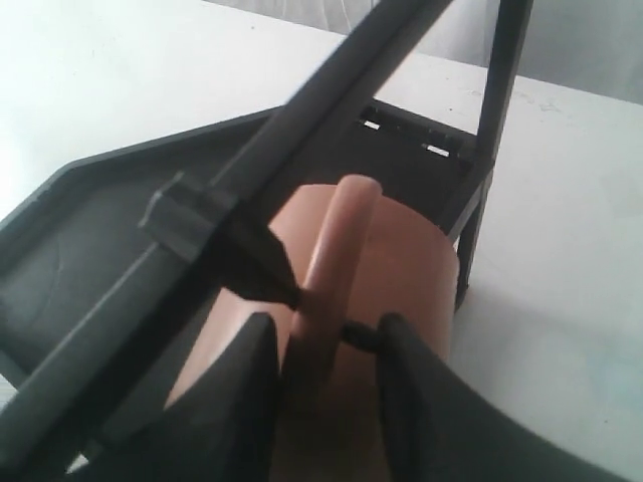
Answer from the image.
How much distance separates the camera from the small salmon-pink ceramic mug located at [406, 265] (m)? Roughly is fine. Looks like 0.14 m.
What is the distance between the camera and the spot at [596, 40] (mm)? The camera is 584 mm from the spot at [596, 40].
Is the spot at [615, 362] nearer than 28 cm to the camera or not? no
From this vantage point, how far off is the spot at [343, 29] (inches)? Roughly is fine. Somewhere near 28 in.
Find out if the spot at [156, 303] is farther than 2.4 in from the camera yes
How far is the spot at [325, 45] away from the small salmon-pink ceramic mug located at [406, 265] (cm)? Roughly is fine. Best guess: 55 cm.
